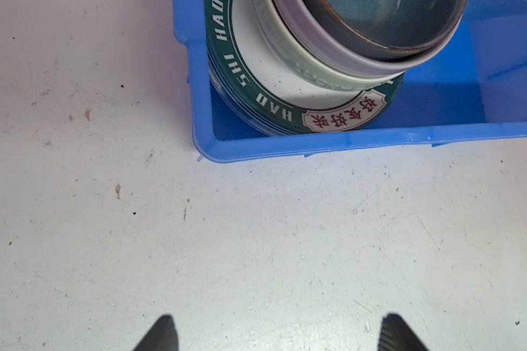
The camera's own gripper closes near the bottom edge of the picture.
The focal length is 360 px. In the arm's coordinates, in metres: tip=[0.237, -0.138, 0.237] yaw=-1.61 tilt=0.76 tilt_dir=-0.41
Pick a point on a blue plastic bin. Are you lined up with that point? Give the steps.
Blue plastic bin: at (495, 87)
Going straight down, the gripper lands at: (184, 259)
Gap right in the image: about 0.335 m
Gap up in the image: about 0.167 m
Image right, in the arm's axes = (cos(yaw), sin(yaw)) = (cos(-1.61), sin(-1.61)) = (-0.039, -0.999)
Image up, in the arm's axes = (-sin(yaw), cos(yaw)) = (0.999, -0.039)
Move = gap right * image right + gap up * image up = 0.335 * (-0.039, -0.999) + 0.167 * (0.999, -0.039) = (0.154, -0.341) m
Goal = tip + move = (0.237, -0.138) + (0.154, -0.341) = (0.391, -0.479) m
Distance to move = sqrt(0.154^2 + (-0.341)^2) = 0.374 m
Lined up (within 0.02 m)? 0.374 >= 0.02, so no
